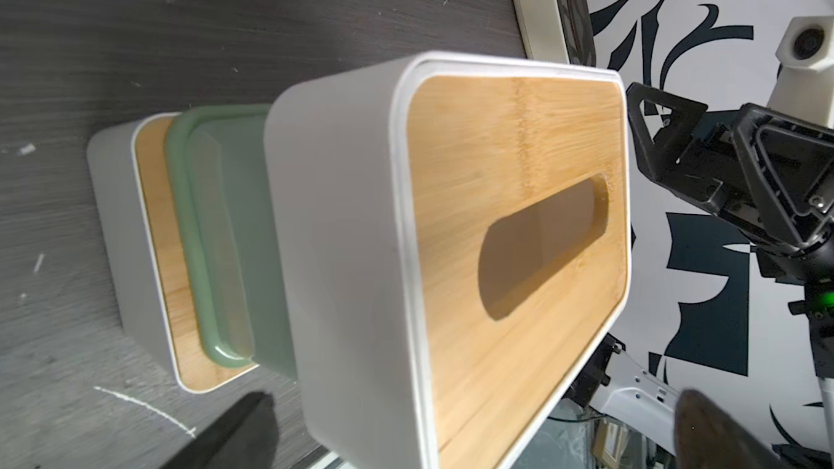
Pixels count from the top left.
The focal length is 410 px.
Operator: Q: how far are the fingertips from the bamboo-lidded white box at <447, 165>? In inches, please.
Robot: around 2.3 in
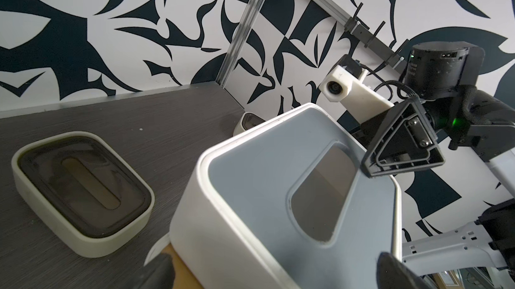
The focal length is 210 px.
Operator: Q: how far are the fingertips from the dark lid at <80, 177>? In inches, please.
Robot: around 15.5 in
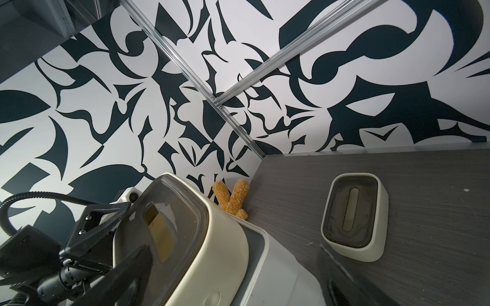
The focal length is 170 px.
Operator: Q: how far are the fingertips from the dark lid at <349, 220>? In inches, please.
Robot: around 17.6 in
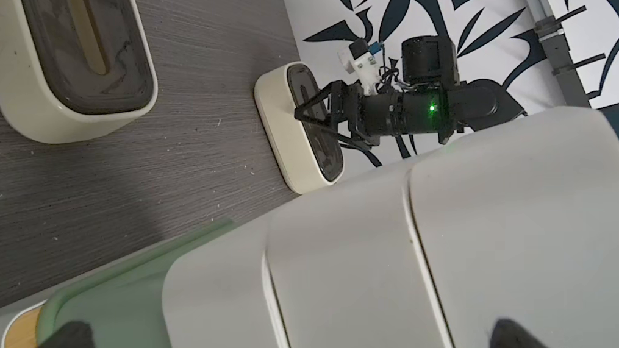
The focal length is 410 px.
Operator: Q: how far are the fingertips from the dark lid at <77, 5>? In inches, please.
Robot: around 13.4 in
